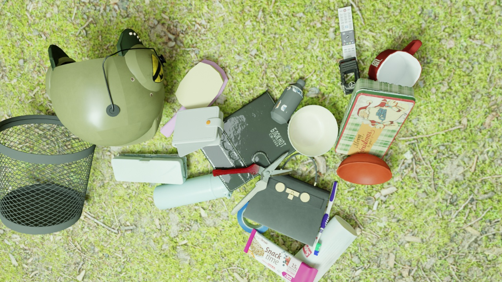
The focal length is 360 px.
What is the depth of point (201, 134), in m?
0.79
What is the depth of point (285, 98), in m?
0.80
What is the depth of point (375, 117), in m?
0.74
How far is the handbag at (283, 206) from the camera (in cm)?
87.7
